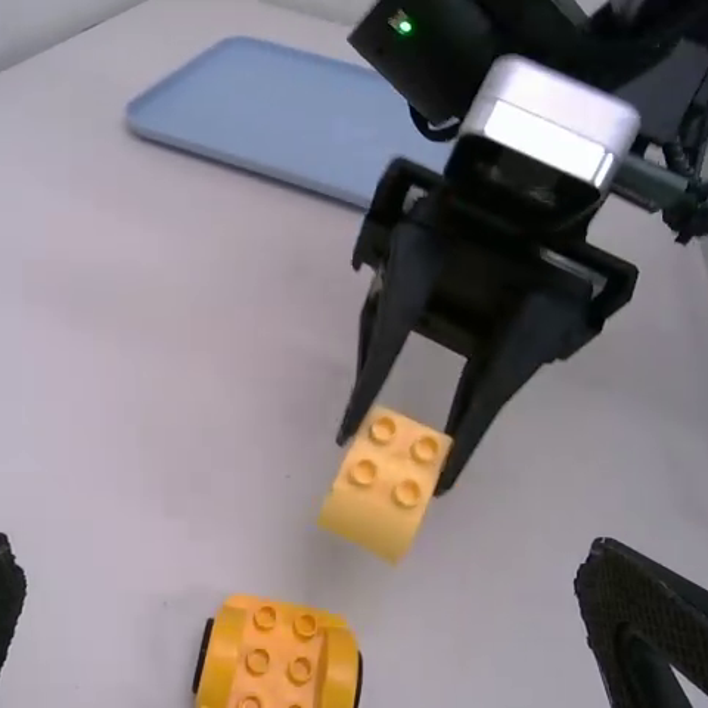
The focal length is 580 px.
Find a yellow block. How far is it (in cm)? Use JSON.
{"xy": [381, 493], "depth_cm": 18.9}
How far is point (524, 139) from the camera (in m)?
0.14
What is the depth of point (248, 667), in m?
0.21
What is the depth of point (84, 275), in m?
0.36
